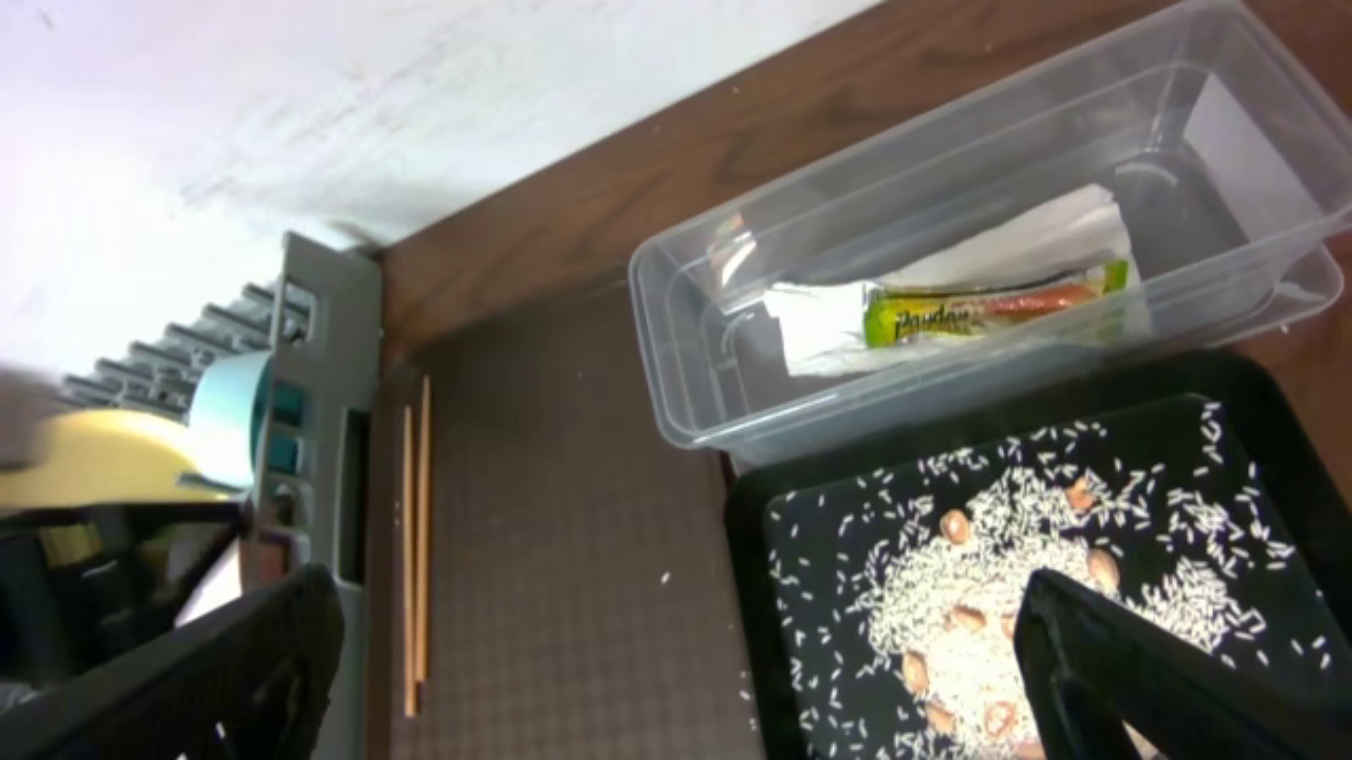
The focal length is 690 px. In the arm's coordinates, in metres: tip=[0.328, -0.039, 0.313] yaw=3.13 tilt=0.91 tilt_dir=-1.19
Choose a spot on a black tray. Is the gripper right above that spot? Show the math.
Black tray: at (1213, 376)
Spot straight below the gripper: (934, 652)
Gap right in the image ~ 0.150 m
Gap up in the image ~ 0.127 m
Image right, in the arm's axes = (cos(yaw), sin(yaw)) = (cos(3.13), sin(3.13)) = (-1.000, 0.012)
Image up, in the arm's axes = (-sin(yaw), cos(yaw)) = (-0.012, -1.000)
Move = gap right * image right + gap up * image up = 0.150 * (-1.000, 0.012) + 0.127 * (-0.012, -1.000) = (-0.152, -0.125) m
Goal = tip + move = (0.328, -0.039) + (-0.152, -0.125) = (0.176, -0.164) m
Distance to move = sqrt((-0.152)**2 + (-0.125)**2) = 0.197 m
Lined up (within 0.02 m)? 0.197 >= 0.02, so no
